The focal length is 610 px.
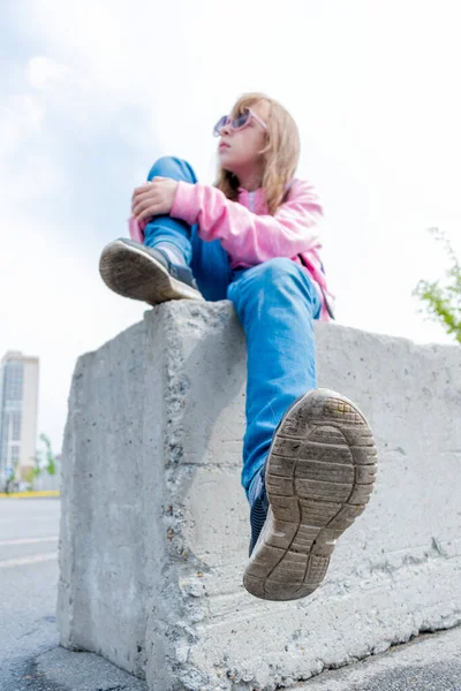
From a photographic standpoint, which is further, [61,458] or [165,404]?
[61,458]

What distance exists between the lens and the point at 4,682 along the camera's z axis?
4.99ft

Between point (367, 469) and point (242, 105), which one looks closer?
point (367, 469)

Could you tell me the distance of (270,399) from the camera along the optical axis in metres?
1.24

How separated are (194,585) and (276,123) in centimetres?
147

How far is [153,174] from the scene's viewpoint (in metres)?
1.84

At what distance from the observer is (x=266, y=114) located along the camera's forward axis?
2.04 meters

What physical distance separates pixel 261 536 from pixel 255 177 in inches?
52.8

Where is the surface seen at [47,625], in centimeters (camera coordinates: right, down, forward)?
(-63, 97, 210)

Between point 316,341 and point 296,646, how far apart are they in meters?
0.77

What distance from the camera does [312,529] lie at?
1042 mm

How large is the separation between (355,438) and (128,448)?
759 millimetres

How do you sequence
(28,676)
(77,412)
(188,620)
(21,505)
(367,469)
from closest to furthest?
(367,469)
(188,620)
(28,676)
(77,412)
(21,505)

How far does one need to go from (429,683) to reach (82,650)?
0.96 m

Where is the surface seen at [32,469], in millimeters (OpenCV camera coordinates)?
(-15284, 9580, 47062)

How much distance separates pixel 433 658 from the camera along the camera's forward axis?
1.59 m

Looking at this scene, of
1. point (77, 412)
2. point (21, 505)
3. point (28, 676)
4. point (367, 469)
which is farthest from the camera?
point (21, 505)

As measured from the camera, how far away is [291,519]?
1027 millimetres

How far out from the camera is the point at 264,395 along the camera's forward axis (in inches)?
49.2

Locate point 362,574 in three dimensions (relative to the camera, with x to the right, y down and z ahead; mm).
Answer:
(365, 634, 1686)

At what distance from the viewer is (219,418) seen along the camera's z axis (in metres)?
1.47

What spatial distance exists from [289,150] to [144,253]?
86 centimetres

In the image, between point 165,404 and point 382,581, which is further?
point 382,581
